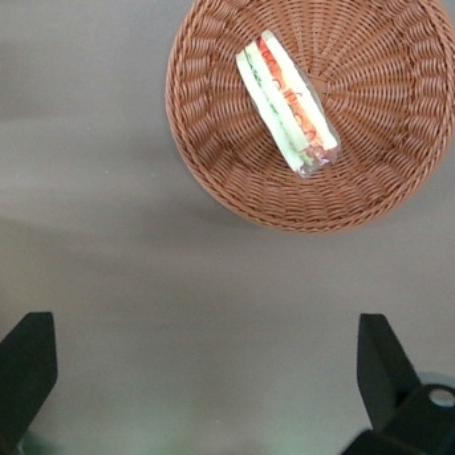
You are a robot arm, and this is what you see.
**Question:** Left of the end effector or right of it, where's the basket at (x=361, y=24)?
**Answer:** right

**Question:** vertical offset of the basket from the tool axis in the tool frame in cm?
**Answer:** 12.6 up

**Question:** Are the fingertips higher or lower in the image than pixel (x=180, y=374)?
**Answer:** higher

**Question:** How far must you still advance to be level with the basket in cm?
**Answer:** 39.7

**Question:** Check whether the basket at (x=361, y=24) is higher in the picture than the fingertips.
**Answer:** yes

